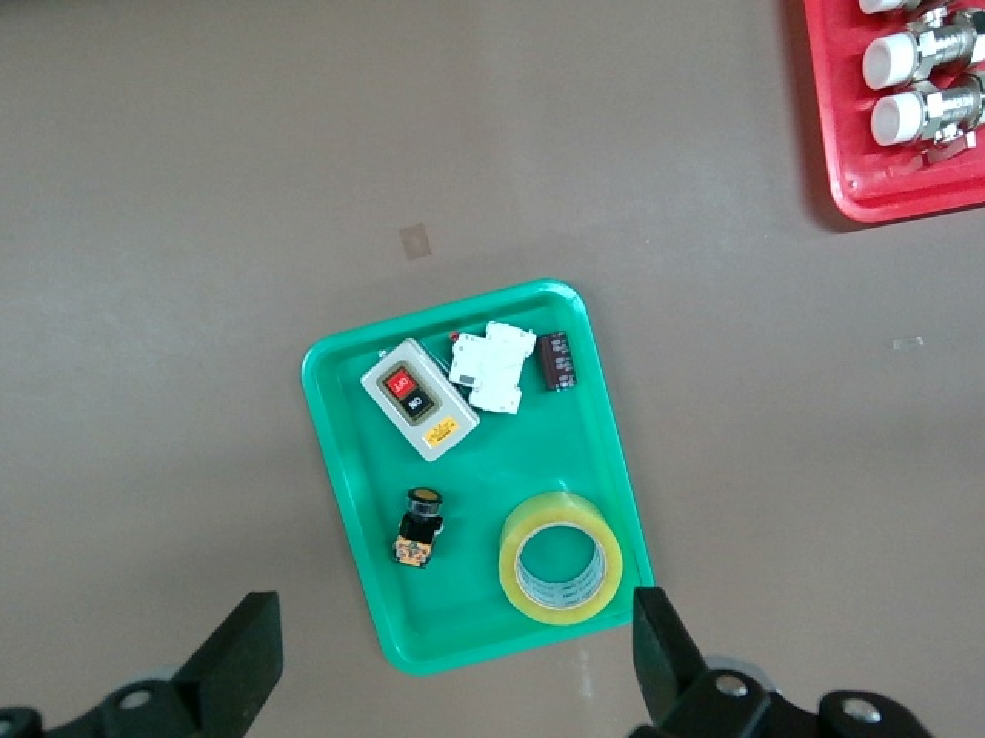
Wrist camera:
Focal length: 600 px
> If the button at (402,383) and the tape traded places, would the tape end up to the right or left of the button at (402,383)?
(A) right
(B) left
B
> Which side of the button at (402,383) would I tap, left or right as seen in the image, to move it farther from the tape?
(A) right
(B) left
A
